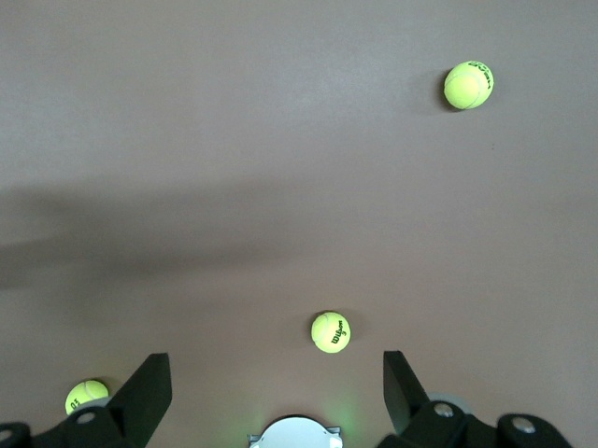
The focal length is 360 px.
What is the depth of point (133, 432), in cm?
11.8
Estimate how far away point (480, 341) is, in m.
0.679
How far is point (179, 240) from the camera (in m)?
0.613
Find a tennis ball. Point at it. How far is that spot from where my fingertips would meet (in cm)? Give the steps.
Where the fingertips would meet: pixel (277, 356), depth: about 16.4 cm
Tennis ball: pixel (470, 81), depth: about 50.3 cm
Ahead = object depth - fingertip depth = 50.3 - 16.4 = 33.9 cm
Right of the fingertips: about 24.8 cm
Down from the fingertips: about -26.2 cm
Distance = sqrt(ahead^2 + right^2 + down^2) = sqrt(33.9^2 + 24.8^2 + (-26.2)^2) = 49.5 cm
